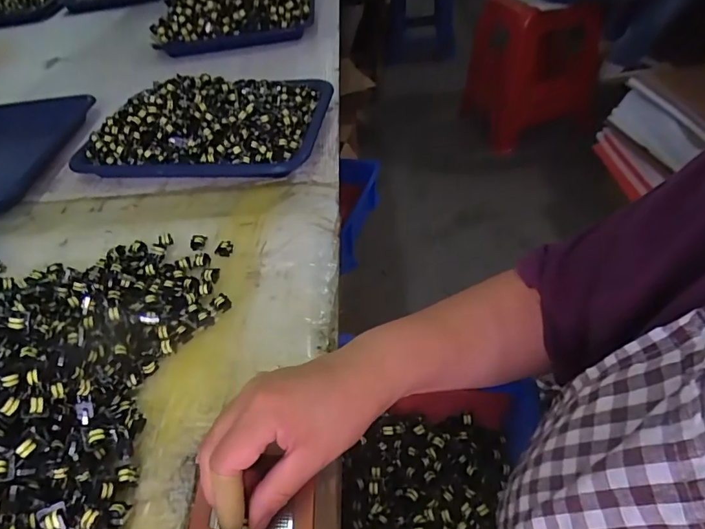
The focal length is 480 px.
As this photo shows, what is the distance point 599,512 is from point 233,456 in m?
0.177

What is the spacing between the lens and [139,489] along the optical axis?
29.2 centimetres

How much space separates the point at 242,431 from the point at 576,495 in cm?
16.7

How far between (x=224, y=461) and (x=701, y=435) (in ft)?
0.705

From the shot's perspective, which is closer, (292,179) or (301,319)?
(301,319)

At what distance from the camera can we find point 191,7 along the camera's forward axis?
3.033ft

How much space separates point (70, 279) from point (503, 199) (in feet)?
4.779

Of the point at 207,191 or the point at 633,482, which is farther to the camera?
the point at 207,191

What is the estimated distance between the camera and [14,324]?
308 mm

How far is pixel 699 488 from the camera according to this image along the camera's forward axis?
0.199m

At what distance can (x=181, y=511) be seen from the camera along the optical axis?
0.280 metres

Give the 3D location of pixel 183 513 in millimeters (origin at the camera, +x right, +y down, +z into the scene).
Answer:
(-104, 151, 280)

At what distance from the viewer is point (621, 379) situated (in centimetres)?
25.6

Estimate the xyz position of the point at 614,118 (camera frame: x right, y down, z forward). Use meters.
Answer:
(0.689, -0.390, 1.359)

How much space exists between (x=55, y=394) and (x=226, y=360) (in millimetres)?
120

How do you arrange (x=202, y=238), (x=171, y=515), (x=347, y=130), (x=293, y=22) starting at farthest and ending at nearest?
(x=347, y=130) > (x=293, y=22) > (x=202, y=238) > (x=171, y=515)

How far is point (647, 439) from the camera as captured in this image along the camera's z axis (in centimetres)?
21.8

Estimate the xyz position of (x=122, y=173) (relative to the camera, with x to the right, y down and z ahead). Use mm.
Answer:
(-310, -122, 611)

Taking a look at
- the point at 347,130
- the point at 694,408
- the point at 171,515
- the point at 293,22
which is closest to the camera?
the point at 694,408

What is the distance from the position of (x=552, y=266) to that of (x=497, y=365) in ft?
0.272

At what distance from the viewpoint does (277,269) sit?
438 millimetres

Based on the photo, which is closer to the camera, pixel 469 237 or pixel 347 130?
pixel 347 130

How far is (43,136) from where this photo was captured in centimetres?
72.2
